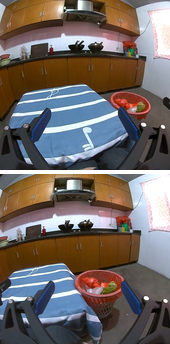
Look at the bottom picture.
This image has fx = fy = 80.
Distance of the lined basket at pixel (101, 303) relative to the surface at (112, 230)? Use feet. Use a full sentence.
Answer:
As the crow flies, the surface at (112, 230) to the lined basket at pixel (101, 303) is 6.7ft.
Distance of the surface at (55, 247) relative to the surface at (126, 258)? Use feet. Use a full sentence.
Answer:
As the crow flies, the surface at (126, 258) to the surface at (55, 247) is 4.9ft.
Distance of the surface at (64, 242) relative to the surface at (36, 249)? Use feet. Use a full sentence.
Answer:
As the crow flies, the surface at (36, 249) to the surface at (64, 242) is 1.7ft.
Distance of the surface at (148, 246) relative to the surface at (70, 254)? Use feet. Use a full sentence.
Answer:
As the crow flies, the surface at (70, 254) to the surface at (148, 246) is 5.6ft.
Which would the camera see as farther away: the lined basket at pixel (101, 303) or the surface at (36, 249)? Use a full sentence.
Answer:
For the lined basket at pixel (101, 303) versus the surface at (36, 249), the deeper object is the surface at (36, 249).
